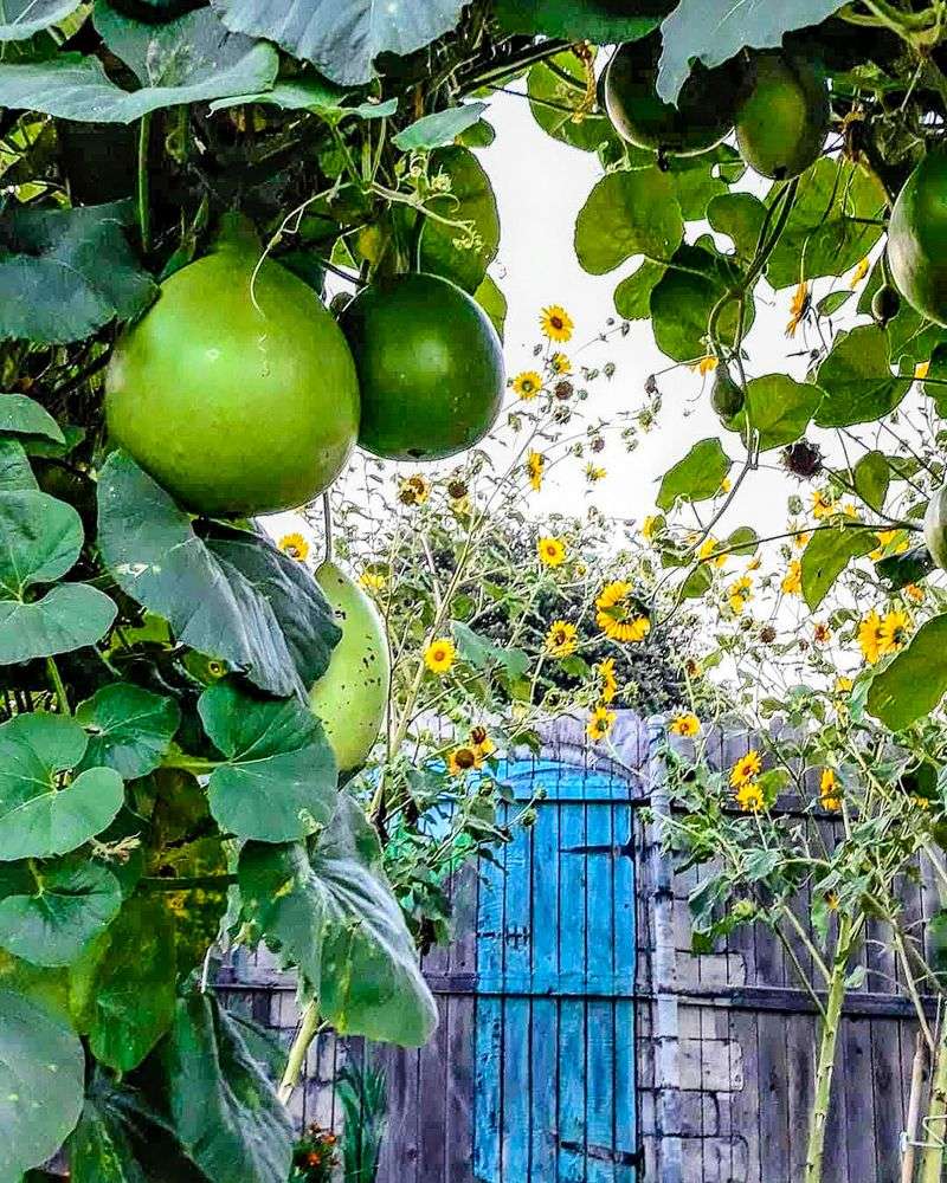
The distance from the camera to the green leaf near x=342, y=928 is 154.0cm.
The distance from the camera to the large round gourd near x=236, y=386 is 145.8cm.
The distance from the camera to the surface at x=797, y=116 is 168.9cm.
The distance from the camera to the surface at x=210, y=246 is 156.4cm.
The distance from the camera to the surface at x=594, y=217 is 216.1cm.
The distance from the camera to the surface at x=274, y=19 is 131.6cm.
